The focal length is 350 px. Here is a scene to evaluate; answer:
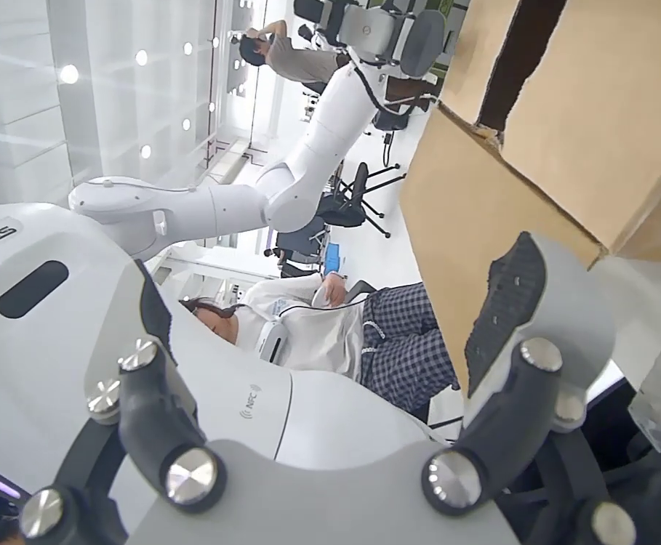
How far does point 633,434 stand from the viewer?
0.595m

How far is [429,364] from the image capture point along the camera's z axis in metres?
0.909

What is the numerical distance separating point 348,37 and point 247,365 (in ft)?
1.248

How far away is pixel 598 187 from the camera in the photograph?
14.5 cm

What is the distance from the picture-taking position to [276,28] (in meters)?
2.050

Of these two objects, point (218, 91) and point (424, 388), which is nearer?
point (424, 388)

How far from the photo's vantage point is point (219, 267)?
571.2 centimetres

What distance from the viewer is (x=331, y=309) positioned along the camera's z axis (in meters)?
1.214

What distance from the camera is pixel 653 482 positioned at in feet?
1.725

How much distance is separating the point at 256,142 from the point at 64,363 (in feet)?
21.478

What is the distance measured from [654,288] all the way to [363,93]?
16.35 inches

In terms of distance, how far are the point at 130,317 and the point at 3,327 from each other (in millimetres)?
275

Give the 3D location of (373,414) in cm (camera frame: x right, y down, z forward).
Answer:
(4.6, 16.5, 41.5)

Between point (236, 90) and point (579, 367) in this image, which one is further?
point (236, 90)

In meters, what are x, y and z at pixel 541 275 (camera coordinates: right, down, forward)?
(0.050, 0.001, 0.083)

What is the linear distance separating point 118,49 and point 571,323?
19.649ft

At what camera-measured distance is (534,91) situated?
19.4cm

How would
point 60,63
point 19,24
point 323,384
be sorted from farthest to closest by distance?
1. point 60,63
2. point 19,24
3. point 323,384

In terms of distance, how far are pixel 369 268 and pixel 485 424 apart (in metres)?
3.591

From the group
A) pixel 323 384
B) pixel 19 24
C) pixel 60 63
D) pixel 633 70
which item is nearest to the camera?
pixel 633 70

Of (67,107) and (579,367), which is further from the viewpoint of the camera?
(67,107)

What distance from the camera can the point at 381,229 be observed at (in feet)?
10.876

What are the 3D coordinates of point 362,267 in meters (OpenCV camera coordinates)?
(0.306, -0.054, 3.880)
